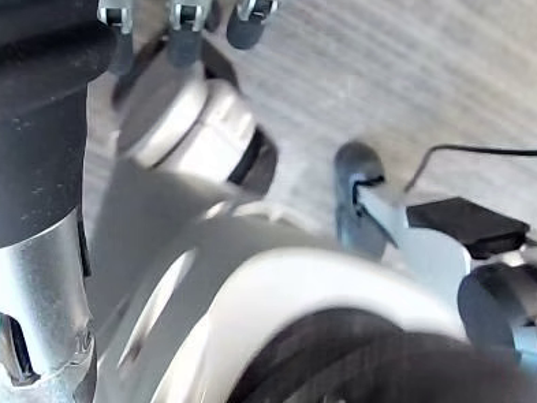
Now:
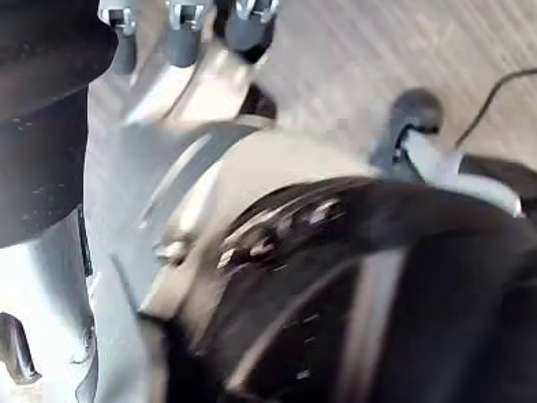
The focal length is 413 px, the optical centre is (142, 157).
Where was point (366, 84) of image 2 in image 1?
[301, 149]
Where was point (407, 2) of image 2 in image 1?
[305, 72]
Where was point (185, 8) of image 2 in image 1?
on the gripper
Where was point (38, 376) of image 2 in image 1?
on the gripper
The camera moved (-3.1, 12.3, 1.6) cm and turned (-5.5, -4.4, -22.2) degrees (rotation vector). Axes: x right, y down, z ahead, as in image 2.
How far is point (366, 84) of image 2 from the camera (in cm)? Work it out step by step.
Match in image 1: (301, 149)
Lens distortion: small
With the camera's turn undone = (301, 149) rotated by (5.5, 4.4, 22.2) degrees = (336, 178)
Parallax in y = 178 − 84 = 94 px
Pixels from centre = 178 − 157 = 21 px
Depth = (focal length × move down − pixels from centre × move ahead) / parallax = (413 × 12.3 − 21 × 1.6) / 94 = (5079.9 − 33.6) / 94 = 5046.3 / 94 = 53.7 cm
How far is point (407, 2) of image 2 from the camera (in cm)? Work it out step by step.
Match in image 1: (305, 72)
Lens distortion: small
With the camera's turn undone = (305, 72) rotated by (5.5, 4.4, 22.2) degrees = (375, 106)
Parallax in y = 106 − 2 = 104 px
Pixels from centre = 106 − 157 = -51 px
Depth = (focal length × move down − pixels from centre × move ahead) / parallax = (413 × 12.3 − (-51) × 1.6) / 104 = (5079.9 − (-81.6)) / 104 = 5161.5 / 104 = 49.6 cm
